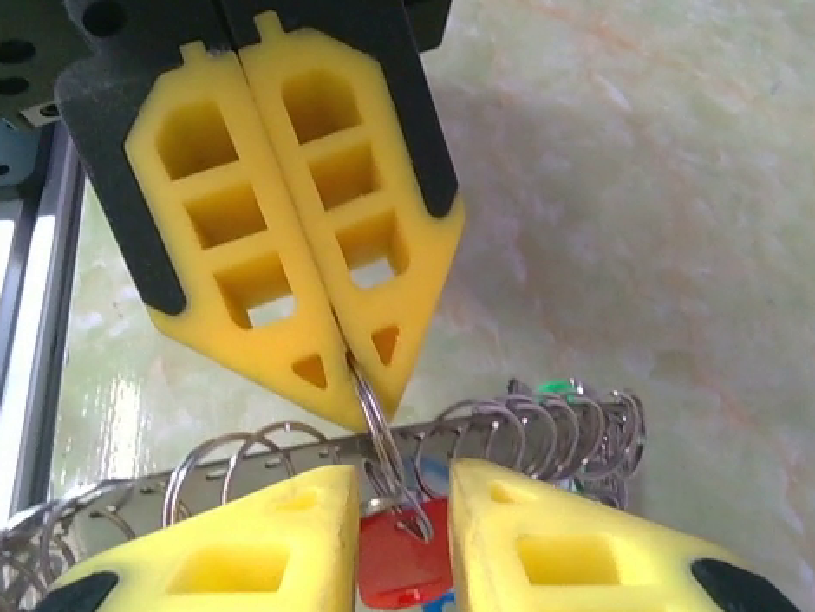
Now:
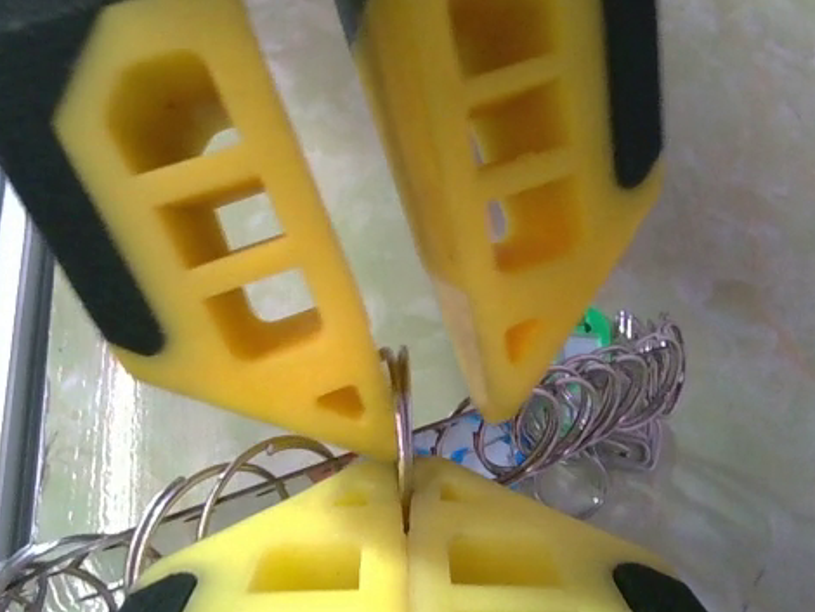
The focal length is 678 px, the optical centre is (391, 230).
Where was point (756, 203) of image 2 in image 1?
[686, 283]
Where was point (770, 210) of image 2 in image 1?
[699, 288]
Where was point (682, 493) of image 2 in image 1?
hidden
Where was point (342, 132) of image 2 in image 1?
hidden
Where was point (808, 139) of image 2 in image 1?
[724, 226]
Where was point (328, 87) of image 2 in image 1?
hidden
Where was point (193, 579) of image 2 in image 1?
on the gripper
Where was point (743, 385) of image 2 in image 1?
[694, 444]
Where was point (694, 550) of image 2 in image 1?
hidden
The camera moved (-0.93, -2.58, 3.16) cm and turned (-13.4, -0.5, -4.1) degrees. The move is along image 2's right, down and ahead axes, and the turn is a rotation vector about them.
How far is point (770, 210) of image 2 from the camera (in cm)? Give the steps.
Same point in image 1: (699, 288)
Lens distortion: small
Without the rotation = (699, 288) rotated by (13.4, 0.5, 4.1) degrees = (708, 151)
Parallax in x = 708 - 770 = -62 px
Pixels from centre = 708 - 391 = 317 px
Depth = (focal length × move right - pixels from centre × move ahead) / parallax = (678 × (-0.93) - 317 × 3.16) / (-62) = (-630.54 - 1001.72) / (-62) = -1632.26 / (-62) = 26.3 cm
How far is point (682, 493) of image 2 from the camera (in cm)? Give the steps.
Same point in image 1: hidden, so can't triangulate
Depth ≈ 21.8 cm
